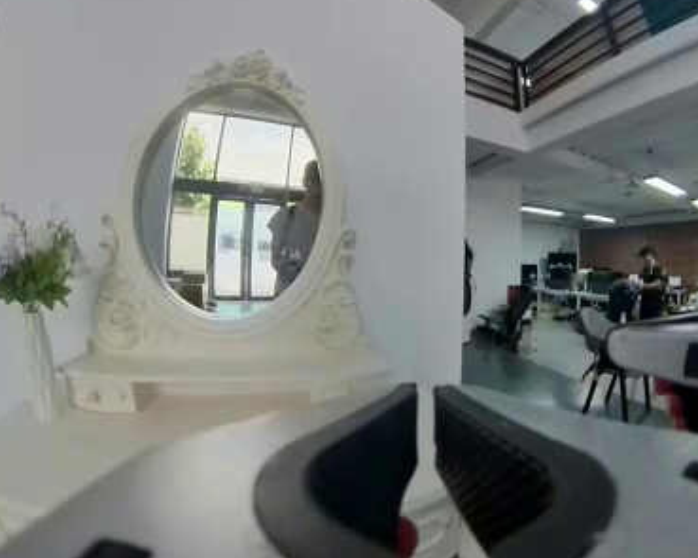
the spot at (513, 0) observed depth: 2.49 m.
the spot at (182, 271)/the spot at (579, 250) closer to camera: The spot at (182, 271).
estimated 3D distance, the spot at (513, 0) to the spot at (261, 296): 4.99 m.
